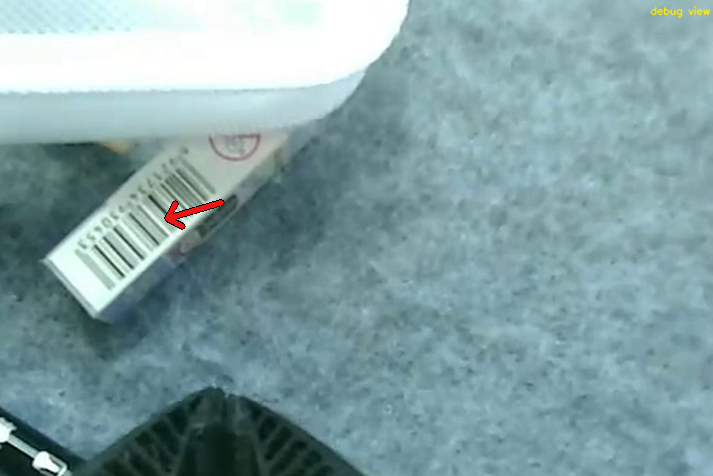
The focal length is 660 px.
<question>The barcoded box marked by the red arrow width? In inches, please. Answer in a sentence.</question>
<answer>The breadth of the barcoded box marked by the red arrow is about 0.7 inches.</answer>
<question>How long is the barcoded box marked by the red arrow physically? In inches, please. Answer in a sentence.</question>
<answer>The length of the barcoded box marked by the red arrow is about 1.8 inches.</answer>
